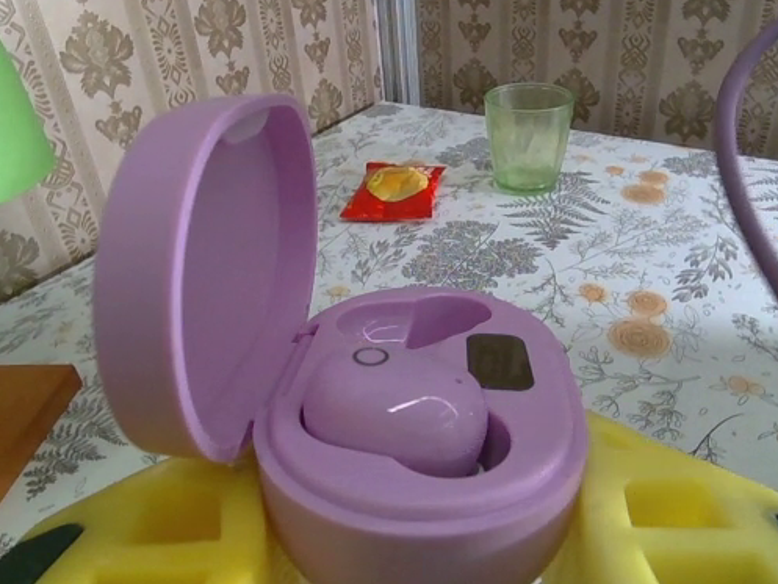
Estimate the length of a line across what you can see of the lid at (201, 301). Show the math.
True size ~ 3.6 cm
Endpoints: (186, 454), (221, 99)
Size in the image = sqrt((221 - 186)**2 + (454 - 99)**2) = 357 px
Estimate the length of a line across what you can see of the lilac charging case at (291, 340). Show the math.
True size ~ 5.8 cm
Endpoints: (115, 182), (543, 567)
Size in the image = sqrt((543 - 115)**2 + (567 - 182)**2) = 576 px
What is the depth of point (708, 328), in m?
0.412
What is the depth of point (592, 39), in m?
0.733
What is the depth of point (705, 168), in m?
0.624
